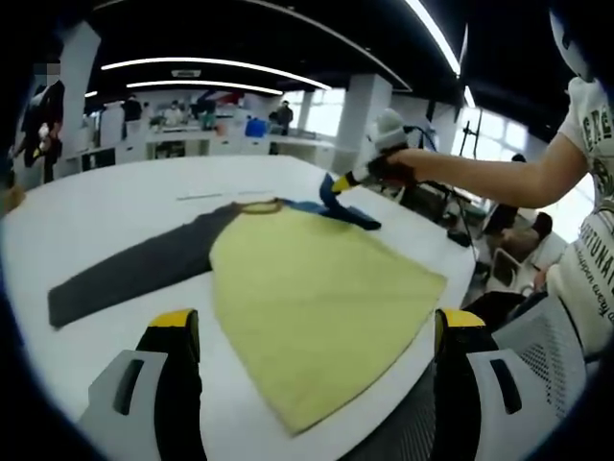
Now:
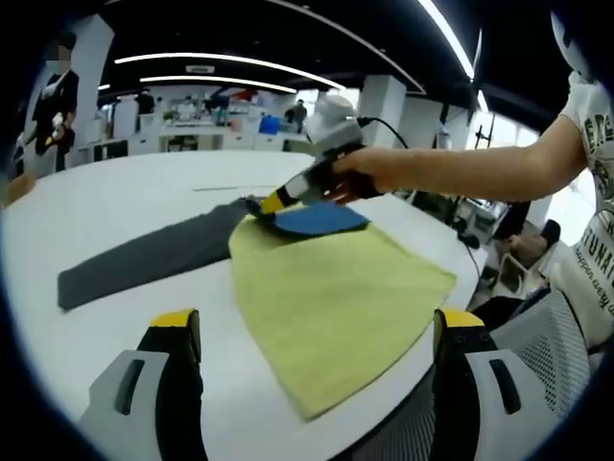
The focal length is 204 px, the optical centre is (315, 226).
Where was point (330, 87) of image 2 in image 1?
[316, 88]
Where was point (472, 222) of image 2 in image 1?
[462, 218]
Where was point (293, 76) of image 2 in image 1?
[279, 78]
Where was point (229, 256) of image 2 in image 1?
[211, 268]
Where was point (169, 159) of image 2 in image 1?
[158, 166]
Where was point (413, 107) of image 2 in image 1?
[399, 104]
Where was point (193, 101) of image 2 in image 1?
[179, 106]
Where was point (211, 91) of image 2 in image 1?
[197, 95]
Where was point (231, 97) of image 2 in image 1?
[218, 101]
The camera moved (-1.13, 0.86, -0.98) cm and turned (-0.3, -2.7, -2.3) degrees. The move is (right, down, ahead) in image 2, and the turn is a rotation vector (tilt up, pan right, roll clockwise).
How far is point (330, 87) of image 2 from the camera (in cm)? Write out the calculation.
Same point in image 1: (316, 88)
Lens distortion: too large to triangulate
Estimated depth ~ 481.6 cm
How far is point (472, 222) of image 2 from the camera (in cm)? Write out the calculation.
Same point in image 1: (462, 218)
Lens distortion: too large to triangulate
Estimated depth ~ 150.7 cm
